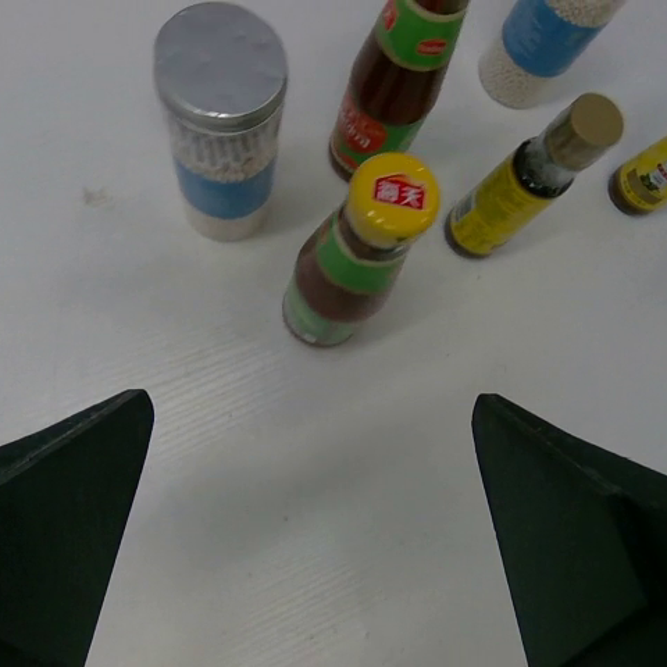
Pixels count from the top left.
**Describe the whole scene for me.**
Several bottles and clear containers with colourful labels stand on a pale, lightly marked surface, seen from above at an angle. Some of them are cut off by the edges of the picture. Two dark gripper fingers reach in from the lower left and lower right, with nothing between their tips.

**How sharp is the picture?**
It is a little soft and grainy, so the small print on the labels is hard to read.

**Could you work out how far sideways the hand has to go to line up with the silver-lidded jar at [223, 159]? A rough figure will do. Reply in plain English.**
Estimate: 48 mm left.

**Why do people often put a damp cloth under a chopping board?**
It helps stop the board from sliding around while they cut.

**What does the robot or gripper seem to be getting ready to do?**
Possibly pick up a bottle

